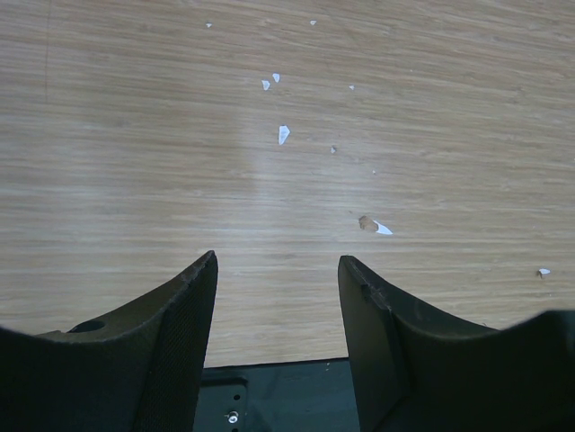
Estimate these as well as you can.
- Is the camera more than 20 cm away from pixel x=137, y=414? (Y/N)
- N
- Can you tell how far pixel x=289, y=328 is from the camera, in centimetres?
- roughly 34.7 cm
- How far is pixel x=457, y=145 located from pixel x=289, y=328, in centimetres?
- roughly 24.0 cm
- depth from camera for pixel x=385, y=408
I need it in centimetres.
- roughly 8.5 cm
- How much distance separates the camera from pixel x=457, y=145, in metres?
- roughly 0.337 m
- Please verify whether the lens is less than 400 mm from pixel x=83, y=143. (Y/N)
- Y
